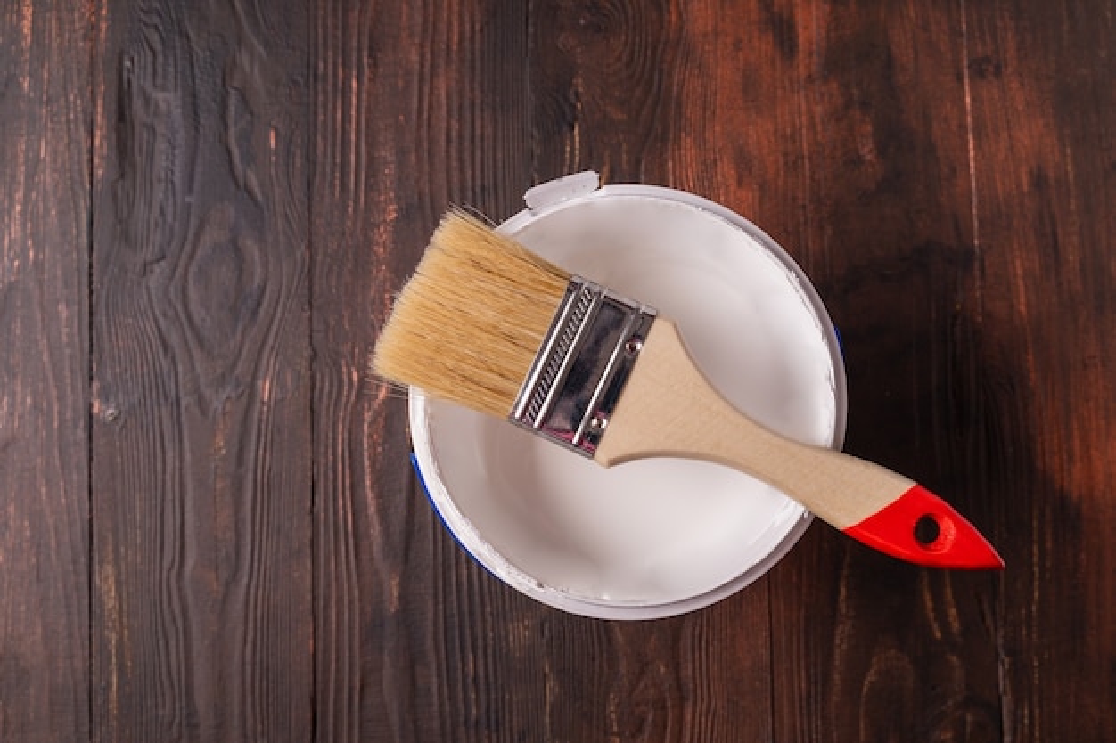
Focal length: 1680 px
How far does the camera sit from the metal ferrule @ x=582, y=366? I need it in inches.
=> Estimated at 23.5 in.
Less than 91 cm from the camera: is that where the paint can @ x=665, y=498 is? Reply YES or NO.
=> YES
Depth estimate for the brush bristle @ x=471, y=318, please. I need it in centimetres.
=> The depth is 60.8 cm.
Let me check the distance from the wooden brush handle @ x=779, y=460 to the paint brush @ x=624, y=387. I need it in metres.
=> About 0.061 m.
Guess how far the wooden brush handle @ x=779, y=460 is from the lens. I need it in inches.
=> Estimated at 22.8 in.
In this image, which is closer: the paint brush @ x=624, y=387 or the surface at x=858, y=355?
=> The paint brush @ x=624, y=387 is nearer.
